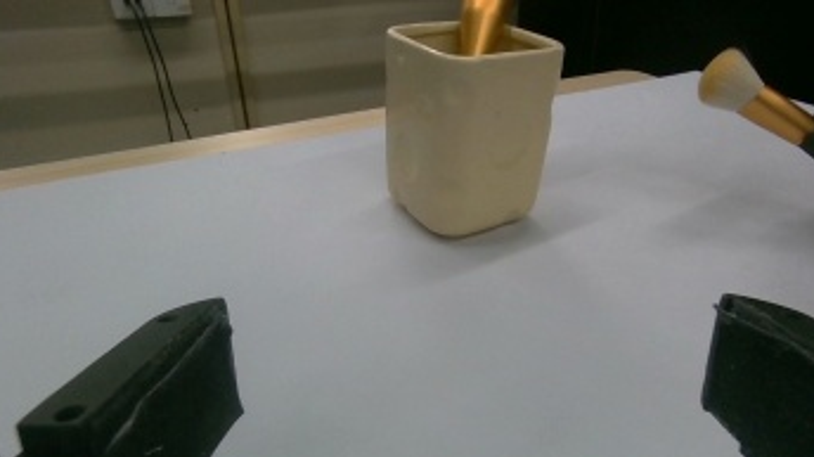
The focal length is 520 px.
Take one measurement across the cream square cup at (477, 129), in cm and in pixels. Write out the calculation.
Physical size: about 9.7 cm
Edge pixels: (386, 129), (550, 129)
Size in the image = 550 - 386 = 164 px
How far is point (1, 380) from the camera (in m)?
0.221
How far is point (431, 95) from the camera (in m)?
0.268
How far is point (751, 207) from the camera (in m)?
0.370
